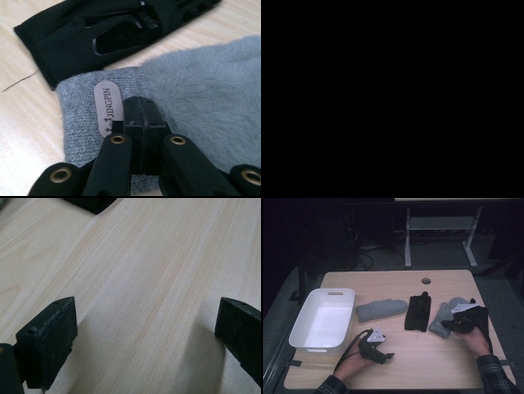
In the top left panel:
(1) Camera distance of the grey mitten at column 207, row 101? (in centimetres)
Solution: 12.1
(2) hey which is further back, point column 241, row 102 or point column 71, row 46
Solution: point column 71, row 46
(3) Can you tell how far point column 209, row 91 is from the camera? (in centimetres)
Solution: 12.5
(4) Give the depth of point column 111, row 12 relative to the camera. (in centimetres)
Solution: 16.3
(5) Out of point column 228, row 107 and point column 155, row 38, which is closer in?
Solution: point column 228, row 107
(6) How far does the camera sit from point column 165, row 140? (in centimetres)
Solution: 7.2
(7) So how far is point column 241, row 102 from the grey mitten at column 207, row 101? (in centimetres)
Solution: 2.0
